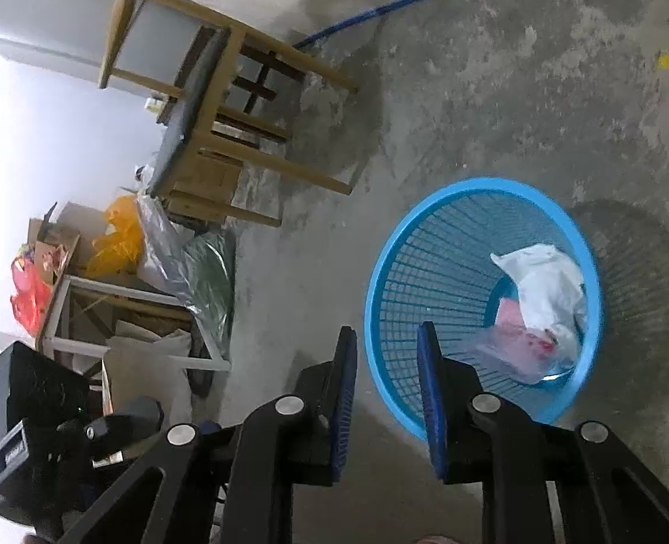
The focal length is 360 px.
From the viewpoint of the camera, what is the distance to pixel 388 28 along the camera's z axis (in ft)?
2.761

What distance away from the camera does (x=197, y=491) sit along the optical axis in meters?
0.070

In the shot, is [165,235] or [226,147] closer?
[226,147]

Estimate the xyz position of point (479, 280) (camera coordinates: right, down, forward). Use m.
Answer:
(0.191, 0.012, 0.447)

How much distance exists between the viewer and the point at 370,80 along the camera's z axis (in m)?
0.861

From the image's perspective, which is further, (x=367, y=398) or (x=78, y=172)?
(x=78, y=172)

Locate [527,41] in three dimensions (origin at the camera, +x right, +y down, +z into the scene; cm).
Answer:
(34.1, -42.3, 48.7)

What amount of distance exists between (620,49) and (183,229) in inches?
63.65

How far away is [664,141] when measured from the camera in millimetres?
298

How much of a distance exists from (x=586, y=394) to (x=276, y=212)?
1010mm

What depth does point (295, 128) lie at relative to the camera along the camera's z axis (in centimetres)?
116.9

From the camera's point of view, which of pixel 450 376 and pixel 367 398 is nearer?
pixel 450 376

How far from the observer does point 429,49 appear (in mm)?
696

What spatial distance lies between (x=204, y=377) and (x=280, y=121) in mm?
1121

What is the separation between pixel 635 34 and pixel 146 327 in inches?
82.47

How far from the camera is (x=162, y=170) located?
737 millimetres

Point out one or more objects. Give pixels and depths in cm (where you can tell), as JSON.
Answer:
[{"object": "basket", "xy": [481, 183], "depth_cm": 30.6}, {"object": "white bag", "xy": [548, 291], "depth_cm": 35.4}, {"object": "wooden chair", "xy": [224, 98]}]

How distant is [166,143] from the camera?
0.785 metres
